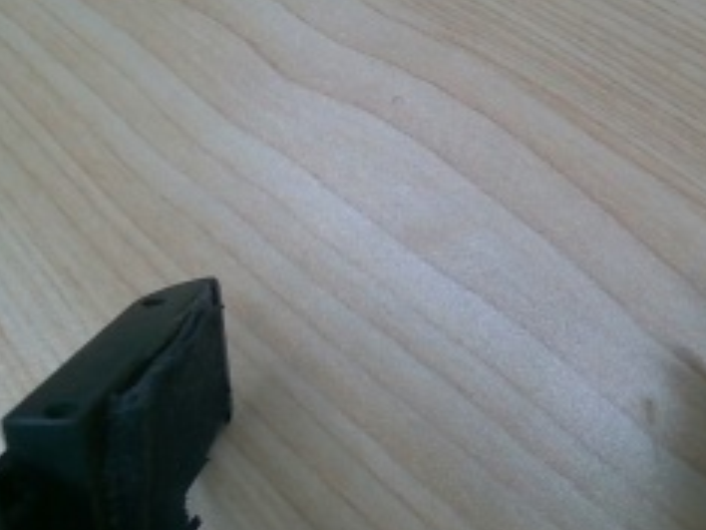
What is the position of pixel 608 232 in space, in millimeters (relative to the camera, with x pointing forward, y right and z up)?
(113, 46, 6)

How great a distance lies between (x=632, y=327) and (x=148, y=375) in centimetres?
7.6

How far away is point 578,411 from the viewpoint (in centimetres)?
9.8

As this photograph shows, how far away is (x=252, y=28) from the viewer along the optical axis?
146 mm

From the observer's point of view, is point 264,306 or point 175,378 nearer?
point 175,378

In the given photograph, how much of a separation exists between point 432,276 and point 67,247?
6.5 cm

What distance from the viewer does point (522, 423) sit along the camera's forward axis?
9.8 cm

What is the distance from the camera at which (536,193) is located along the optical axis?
0.118 metres

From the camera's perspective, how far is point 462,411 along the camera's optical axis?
3.93 inches

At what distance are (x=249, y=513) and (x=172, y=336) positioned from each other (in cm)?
3.7

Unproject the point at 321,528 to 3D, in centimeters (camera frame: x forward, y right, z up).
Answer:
(9.4, -0.4, -3.8)

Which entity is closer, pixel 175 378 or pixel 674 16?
pixel 175 378

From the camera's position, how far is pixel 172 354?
7.0 centimetres

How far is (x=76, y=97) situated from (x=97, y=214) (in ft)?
0.101

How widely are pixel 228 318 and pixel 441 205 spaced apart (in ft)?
0.140

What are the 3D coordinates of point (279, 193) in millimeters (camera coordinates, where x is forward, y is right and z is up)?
(123, -13, 13)

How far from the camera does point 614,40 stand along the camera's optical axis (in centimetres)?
13.6

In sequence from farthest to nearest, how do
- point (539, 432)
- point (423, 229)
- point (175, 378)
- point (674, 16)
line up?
point (674, 16) → point (423, 229) → point (539, 432) → point (175, 378)

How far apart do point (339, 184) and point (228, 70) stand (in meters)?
0.039

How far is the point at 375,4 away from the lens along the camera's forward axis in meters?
0.147

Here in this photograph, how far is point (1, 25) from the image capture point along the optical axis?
0.152 metres

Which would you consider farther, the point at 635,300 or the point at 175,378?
the point at 635,300

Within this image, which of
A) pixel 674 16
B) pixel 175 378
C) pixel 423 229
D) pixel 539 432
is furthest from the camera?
pixel 674 16
